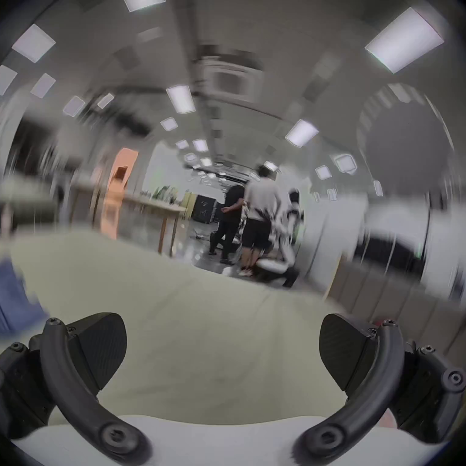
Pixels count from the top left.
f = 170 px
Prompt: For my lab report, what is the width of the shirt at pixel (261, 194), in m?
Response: I'd estimate 0.543m.

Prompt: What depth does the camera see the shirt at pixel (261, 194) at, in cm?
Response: Depth: 253.9cm.

